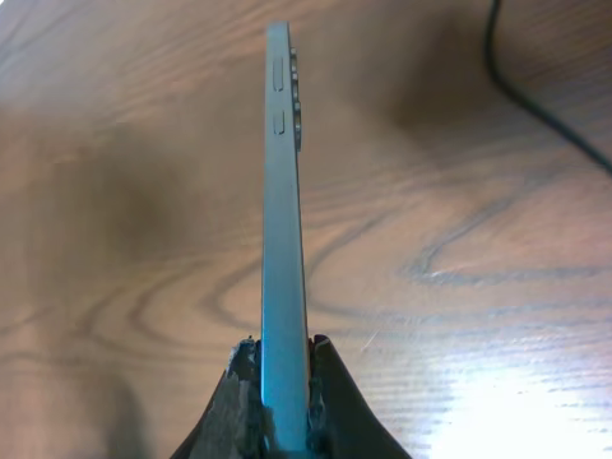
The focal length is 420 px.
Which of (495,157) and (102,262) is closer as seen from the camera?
(495,157)

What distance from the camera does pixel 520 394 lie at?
0.856 ft

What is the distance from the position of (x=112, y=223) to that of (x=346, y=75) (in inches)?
12.22

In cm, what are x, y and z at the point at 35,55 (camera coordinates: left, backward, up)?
(40.1, -57.7, 25.8)

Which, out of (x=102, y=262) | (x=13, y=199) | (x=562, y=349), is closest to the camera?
(x=562, y=349)

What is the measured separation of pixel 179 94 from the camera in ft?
1.390

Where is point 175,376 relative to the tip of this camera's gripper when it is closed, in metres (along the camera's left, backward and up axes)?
(0.123, -0.308, -0.112)

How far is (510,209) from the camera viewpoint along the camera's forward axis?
0.270 meters

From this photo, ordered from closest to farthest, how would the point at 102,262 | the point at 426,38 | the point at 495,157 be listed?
the point at 495,157 < the point at 426,38 < the point at 102,262

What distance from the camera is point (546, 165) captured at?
26.2 cm

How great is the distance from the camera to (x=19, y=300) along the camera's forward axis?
55.8 cm

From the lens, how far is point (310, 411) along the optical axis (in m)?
0.067

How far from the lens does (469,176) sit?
0.283 metres

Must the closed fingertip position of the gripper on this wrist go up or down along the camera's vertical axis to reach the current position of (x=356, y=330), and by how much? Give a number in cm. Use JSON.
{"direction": "down", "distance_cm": 4.2}

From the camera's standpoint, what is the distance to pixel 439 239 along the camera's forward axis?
290mm

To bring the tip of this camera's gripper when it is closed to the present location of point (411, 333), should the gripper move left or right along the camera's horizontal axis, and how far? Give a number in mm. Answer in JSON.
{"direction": "right", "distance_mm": 80}

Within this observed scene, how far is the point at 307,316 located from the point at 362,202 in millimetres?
101

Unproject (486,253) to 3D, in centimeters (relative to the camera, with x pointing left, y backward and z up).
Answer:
(-11.6, -27.5, -1.5)

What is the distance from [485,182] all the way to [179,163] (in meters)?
0.285

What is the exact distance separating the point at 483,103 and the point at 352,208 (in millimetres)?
113

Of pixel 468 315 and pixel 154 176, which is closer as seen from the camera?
pixel 468 315

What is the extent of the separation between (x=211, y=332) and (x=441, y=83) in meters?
0.285

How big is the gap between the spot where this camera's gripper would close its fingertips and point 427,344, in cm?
21.9

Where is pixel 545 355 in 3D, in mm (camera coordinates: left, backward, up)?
(-142, -257, -75)

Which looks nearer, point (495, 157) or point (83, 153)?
point (495, 157)

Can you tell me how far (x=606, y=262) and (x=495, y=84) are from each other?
0.416 feet

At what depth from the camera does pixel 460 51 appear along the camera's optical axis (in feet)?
0.953
